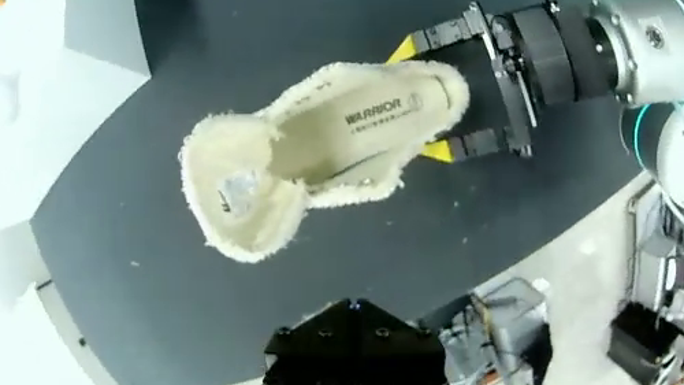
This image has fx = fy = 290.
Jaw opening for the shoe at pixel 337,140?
8.8 cm.

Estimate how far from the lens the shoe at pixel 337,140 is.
25.5 cm.

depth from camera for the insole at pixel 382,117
25.4 cm.

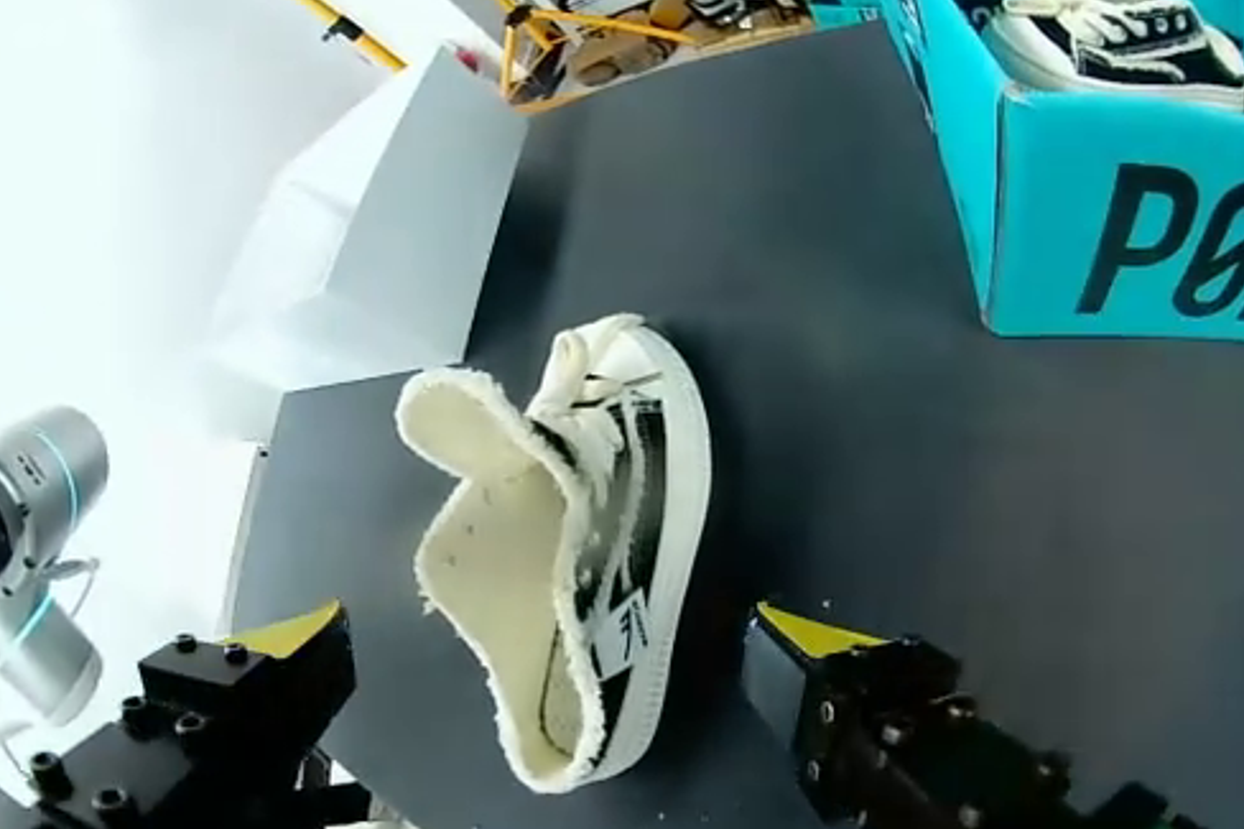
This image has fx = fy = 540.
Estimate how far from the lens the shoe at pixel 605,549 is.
22.6 cm.

